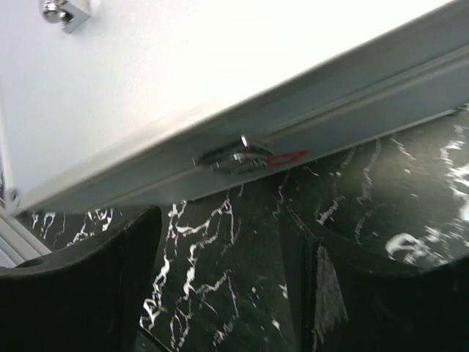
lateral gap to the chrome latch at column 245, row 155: Right by 0.013 meters
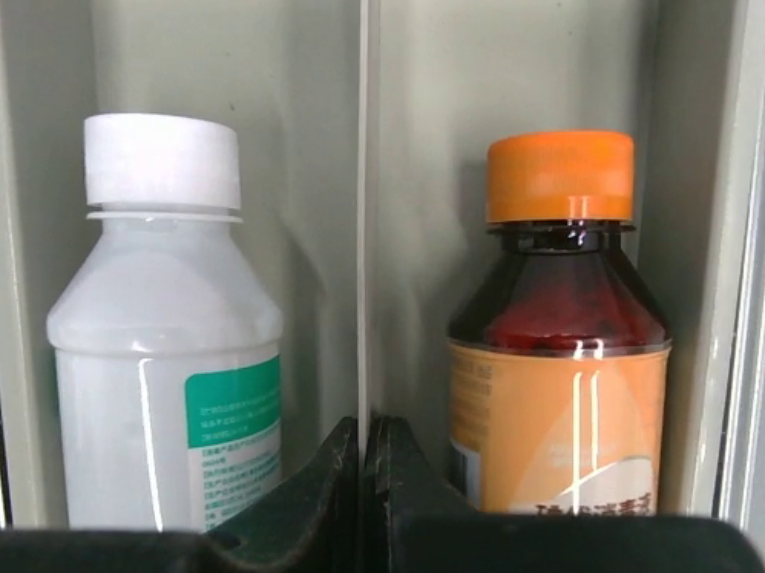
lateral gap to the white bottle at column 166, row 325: Left by 0.034 meters
